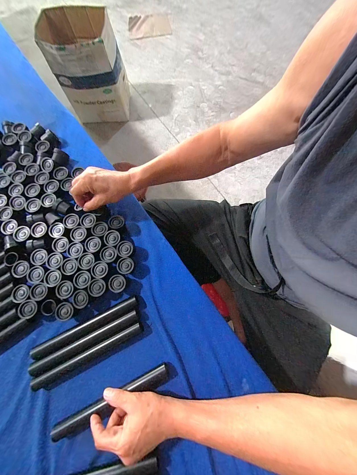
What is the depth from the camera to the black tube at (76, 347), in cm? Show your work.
Edge pixels: (29, 373), (136, 316)
True span parallel to the image plane ≈ 24.6 cm
Span in pixels = √((136 − 29)² + (373 − 316)²) = 121 px
Focal length ≈ 170 px
Distance = focal length × true span ÷ span in pixels = 170 × 24.6 ÷ 121 = 34.6 cm
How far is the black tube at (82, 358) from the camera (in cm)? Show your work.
Edge pixels: (31, 388), (142, 327)
True span parallel to the image plane ≈ 24.9 cm
Span in pixels = √((142 − 31)² + (388 − 327)²) = 127 px
Distance = focal length × true span ÷ span in pixels = 170 × 24.9 ÷ 127 = 33.3 cm
